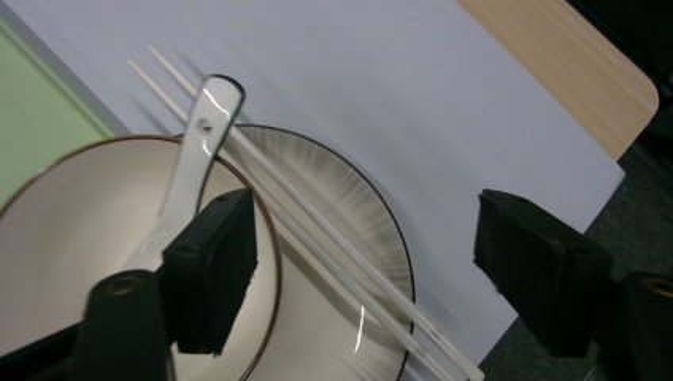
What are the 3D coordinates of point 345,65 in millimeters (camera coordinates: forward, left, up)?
(235, -6, 85)

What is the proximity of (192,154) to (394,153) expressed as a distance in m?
0.132

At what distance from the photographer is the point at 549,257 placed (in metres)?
0.070

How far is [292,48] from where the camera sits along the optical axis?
234 millimetres

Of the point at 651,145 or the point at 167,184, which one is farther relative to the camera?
the point at 651,145

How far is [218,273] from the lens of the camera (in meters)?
0.070

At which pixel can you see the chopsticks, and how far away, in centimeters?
(342, 242), 20.1 centimeters

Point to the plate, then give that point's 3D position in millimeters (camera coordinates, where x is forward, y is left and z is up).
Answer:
[373, 238], at (194, -21, -27)

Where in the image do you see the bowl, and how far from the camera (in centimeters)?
(72, 230), 15.2 centimeters

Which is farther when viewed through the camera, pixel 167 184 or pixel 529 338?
pixel 529 338

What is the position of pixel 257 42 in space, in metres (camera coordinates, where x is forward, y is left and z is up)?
(0.232, 0.053, 0.100)

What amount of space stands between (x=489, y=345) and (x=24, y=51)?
33.8cm

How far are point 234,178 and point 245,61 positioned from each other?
121mm

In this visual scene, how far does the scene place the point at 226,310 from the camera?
2.91 inches

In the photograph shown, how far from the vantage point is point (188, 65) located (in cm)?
22.4

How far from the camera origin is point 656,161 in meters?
0.994

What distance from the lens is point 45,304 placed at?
0.482ft

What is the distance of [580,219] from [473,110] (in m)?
0.104

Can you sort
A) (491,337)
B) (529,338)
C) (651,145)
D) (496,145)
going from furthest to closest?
(651,145), (529,338), (496,145), (491,337)

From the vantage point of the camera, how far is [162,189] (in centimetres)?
15.8
